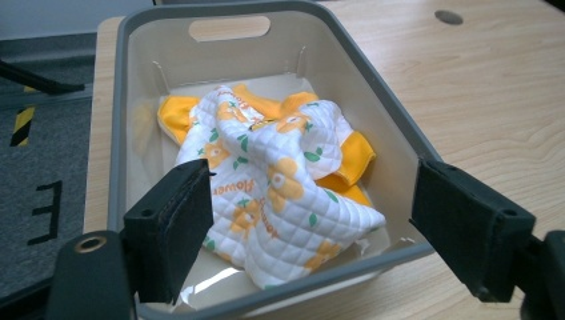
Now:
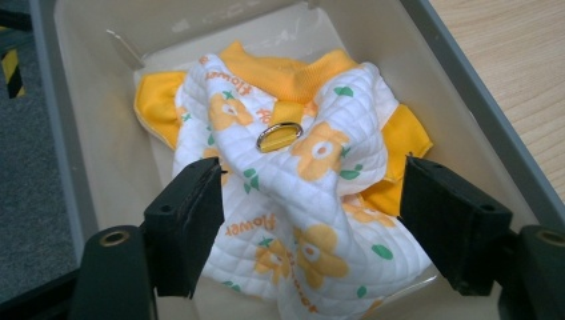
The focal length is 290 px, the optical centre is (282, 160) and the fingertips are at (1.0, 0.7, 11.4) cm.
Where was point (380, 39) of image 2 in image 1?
[342, 89]
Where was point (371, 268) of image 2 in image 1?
[320, 197]
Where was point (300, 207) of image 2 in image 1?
[275, 147]
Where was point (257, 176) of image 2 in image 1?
[247, 137]
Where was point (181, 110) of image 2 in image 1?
[193, 118]
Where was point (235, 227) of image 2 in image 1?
[221, 188]
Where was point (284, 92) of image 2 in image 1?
[272, 114]
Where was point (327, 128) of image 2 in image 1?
[298, 113]
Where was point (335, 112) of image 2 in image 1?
[305, 108]
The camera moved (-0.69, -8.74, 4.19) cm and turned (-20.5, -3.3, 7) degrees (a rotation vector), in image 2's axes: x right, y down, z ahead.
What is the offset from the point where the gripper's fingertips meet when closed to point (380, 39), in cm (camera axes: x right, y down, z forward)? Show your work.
In image 1: (342, 89)
Lens distortion: small
Without the rotation = (342, 89) rotated by (20.5, 3.3, -7) degrees = (354, -49)
Parallax in y = -49 - 39 = -88 px
Pixels from centre = -49 - 160 = -209 px
Depth = (focal length · move down - pixels from centre · move ahead) / parallax = (290 · (-8.74) - (-209) · 4.19) / (-88) = (-2534.6 - (-875.71)) / (-88) = -1658.89 / (-88) = 18.9 cm
Right of the camera = (x - centre x) · depth / focal length = (380 - 282) · 18.9 / 290 = 6.4 cm
Down from the camera = (y - centre y) · depth / focal length = (39 - 160) · 18.9 / 290 = -7.9 cm
Offset = (right, down, depth) - fingertips = (6.4, -7.9, 18.9) - (1.0, 0.7, 11.4) = (5.4, -8.6, 7.5) cm
Between the fingers? no
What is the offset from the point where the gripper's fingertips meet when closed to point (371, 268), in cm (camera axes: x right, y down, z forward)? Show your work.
In image 1: (320, 197)
Lens distortion: small
Without the rotation = (320, 197) rotated by (20.5, 3.3, -7) degrees = (336, 86)
Parallax in y = 86 - 268 = -182 px
Pixels from centre = 86 - 160 = -74 px
Depth = (focal length · move down - pixels from centre · move ahead) / parallax = (290 · (-8.74) - (-74) · 4.19) / (-182) = (-2534.6 - (-310.06)) / (-182) = -2224.54 / (-182) = 12.2 cm
Right of the camera = (x - centre x) · depth / focal length = (371 - 282) · 12.2 / 290 = 3.7 cm
Down from the camera = (y - centre y) · depth / focal length = (268 - 160) · 12.2 / 290 = 4.5 cm
Offset = (right, down, depth) - fingertips = (3.7, 4.5, 12.2) - (1.0, 0.7, 11.4) = (2.7, 3.8, 0.8) cm
Between the fingers? no
